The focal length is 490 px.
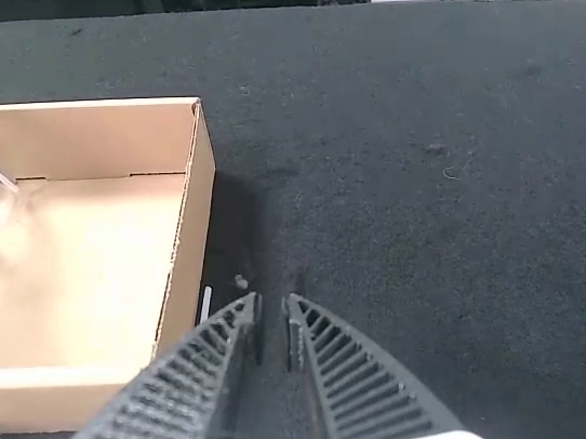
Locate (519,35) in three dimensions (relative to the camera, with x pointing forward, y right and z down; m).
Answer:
(0.366, 0.170, -0.138)

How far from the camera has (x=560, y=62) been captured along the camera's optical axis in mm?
341

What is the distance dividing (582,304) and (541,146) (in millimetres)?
109

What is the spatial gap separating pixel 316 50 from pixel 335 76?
3.5 cm

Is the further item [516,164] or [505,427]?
[516,164]

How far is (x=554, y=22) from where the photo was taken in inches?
14.42

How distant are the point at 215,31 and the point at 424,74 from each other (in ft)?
0.571

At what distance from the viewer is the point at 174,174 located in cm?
31.0

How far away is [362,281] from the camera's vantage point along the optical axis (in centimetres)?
25.7

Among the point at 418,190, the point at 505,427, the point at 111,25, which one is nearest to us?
the point at 505,427

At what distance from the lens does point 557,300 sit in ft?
0.770

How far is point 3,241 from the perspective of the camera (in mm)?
291

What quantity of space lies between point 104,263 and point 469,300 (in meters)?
0.197

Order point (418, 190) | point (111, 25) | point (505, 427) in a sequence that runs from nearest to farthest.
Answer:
point (505, 427)
point (418, 190)
point (111, 25)

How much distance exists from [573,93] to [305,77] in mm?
183

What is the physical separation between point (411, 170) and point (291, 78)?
124 mm

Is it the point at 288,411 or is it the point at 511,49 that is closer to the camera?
the point at 288,411

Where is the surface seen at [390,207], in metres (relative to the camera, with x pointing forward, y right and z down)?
(0.284, 0.057, -0.007)

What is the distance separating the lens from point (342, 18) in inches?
15.76

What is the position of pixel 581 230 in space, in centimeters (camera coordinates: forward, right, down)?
(25.7, 15.3, 0.6)

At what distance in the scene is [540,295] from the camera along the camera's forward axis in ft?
0.780

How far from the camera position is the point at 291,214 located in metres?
0.289

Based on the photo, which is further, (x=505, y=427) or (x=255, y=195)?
(x=255, y=195)
